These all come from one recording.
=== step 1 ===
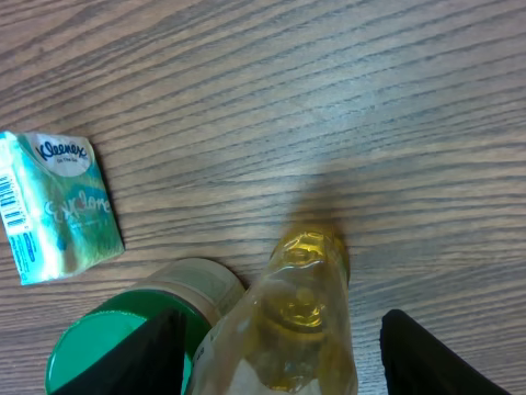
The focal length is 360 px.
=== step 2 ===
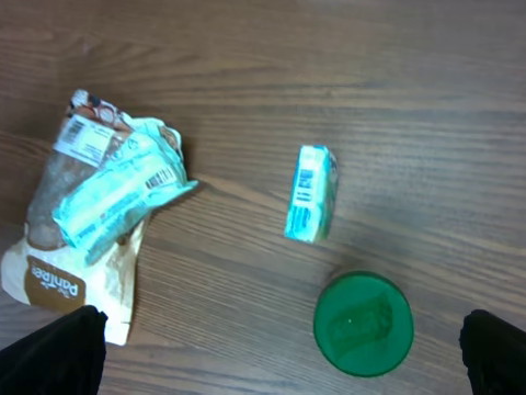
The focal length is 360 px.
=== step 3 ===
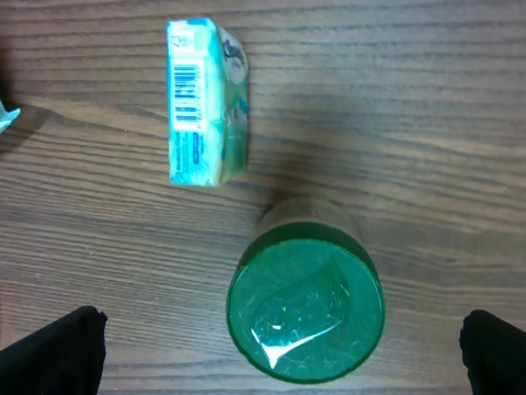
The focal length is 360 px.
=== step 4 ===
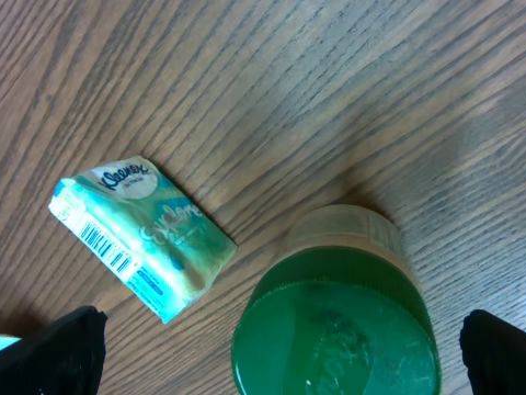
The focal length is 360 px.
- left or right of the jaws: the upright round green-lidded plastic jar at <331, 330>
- Right
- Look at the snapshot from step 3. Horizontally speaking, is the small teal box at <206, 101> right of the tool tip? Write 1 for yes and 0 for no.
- 0
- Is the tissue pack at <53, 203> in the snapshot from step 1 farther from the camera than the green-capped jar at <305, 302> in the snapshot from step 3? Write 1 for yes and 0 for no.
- 1
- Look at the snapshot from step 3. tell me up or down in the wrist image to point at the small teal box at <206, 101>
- Up
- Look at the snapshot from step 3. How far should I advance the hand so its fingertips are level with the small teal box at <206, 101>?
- 9.1cm
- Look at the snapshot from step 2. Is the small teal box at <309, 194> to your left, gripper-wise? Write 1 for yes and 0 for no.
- 0
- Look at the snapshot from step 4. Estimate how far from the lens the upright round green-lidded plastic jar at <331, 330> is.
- 10.3cm
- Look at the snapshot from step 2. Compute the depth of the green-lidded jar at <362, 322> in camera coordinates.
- 22.8cm
